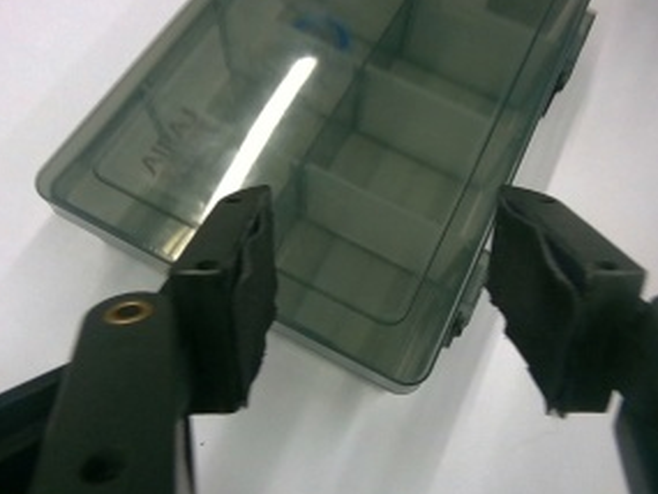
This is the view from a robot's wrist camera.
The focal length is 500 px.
[INFO] the spot at (118, 35)/the spot at (349, 255) farther from lens: The spot at (118, 35)
[INFO] foreground pick, the spot at (511, 435) vs the spot at (10, 88): The spot at (511, 435)
[INFO] greater camera distance (the spot at (116, 158), the spot at (252, 38)): The spot at (252, 38)
